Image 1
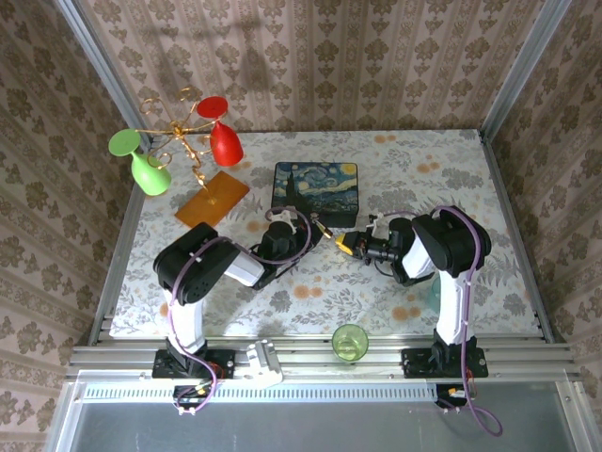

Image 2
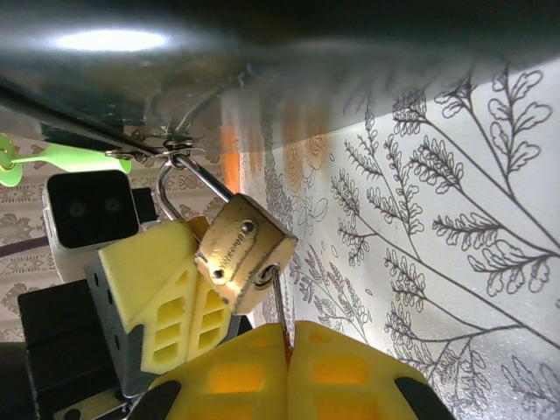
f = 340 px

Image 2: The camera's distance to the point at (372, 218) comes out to ten centimetres.
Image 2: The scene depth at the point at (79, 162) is forty-nine centimetres.
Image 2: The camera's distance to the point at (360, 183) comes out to eleven centimetres.
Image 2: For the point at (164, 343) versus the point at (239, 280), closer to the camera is the point at (239, 280).
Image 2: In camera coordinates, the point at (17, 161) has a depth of fifty centimetres.
